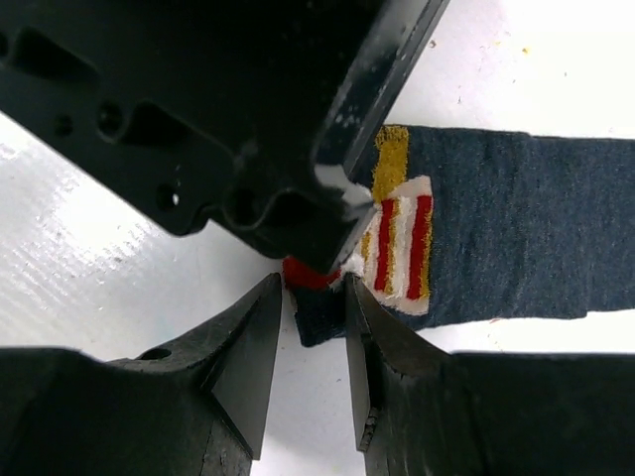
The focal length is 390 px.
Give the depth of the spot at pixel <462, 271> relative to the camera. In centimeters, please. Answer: 15 centimeters
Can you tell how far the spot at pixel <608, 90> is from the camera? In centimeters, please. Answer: 17 centimeters
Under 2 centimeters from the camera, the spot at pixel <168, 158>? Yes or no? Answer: no
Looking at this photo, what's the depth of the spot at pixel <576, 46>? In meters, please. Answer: 0.17 meters
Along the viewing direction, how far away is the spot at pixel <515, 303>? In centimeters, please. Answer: 16 centimeters
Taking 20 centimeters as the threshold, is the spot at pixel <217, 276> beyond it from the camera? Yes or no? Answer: no
